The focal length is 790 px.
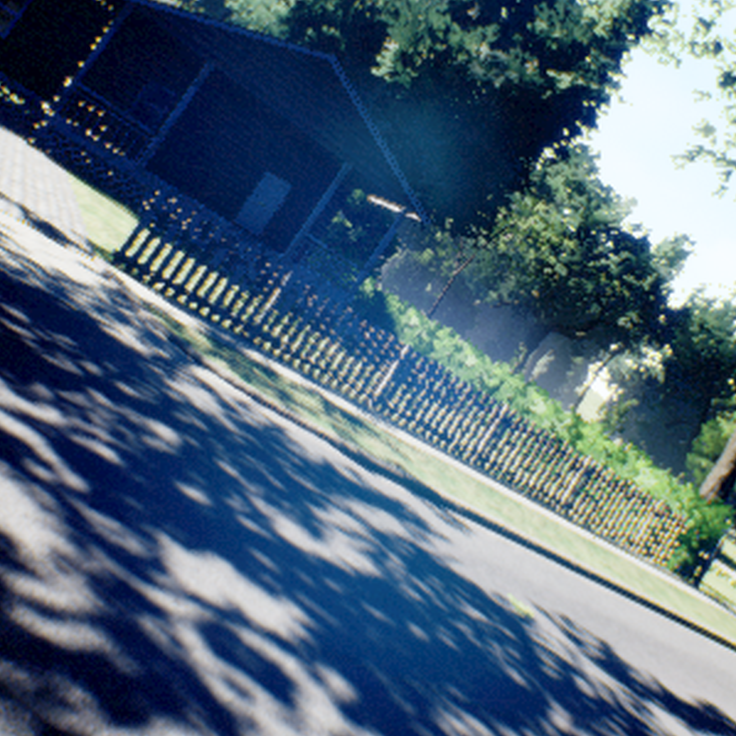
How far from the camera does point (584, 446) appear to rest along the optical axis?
70.0 ft

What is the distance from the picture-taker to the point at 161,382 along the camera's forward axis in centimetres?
751

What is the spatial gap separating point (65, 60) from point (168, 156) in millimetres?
4268

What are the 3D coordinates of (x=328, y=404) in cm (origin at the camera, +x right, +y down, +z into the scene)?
(-50, 42, 1119)

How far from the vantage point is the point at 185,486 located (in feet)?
18.4

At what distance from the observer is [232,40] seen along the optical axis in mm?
21058

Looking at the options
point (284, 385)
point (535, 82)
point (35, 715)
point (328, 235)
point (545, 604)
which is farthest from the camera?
point (328, 235)

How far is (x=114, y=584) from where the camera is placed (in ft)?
13.1

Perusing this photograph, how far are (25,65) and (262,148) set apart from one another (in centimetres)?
775

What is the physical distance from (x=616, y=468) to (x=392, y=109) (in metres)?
25.6

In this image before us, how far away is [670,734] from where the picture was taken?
280 inches

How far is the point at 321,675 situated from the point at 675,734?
4336 millimetres

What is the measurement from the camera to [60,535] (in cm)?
409

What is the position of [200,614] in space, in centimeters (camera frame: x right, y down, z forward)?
(-80, 116, 421)

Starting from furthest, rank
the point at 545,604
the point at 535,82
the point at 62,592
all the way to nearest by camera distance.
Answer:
1. the point at 535,82
2. the point at 545,604
3. the point at 62,592

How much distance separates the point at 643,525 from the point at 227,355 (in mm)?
11169

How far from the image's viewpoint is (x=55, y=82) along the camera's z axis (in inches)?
958

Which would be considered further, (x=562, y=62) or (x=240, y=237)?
(x=562, y=62)

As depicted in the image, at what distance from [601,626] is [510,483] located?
588 cm

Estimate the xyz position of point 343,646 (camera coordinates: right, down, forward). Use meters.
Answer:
(-0.11, 1.53, 4.84)

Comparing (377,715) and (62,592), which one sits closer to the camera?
(62,592)

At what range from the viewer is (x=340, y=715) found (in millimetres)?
4147
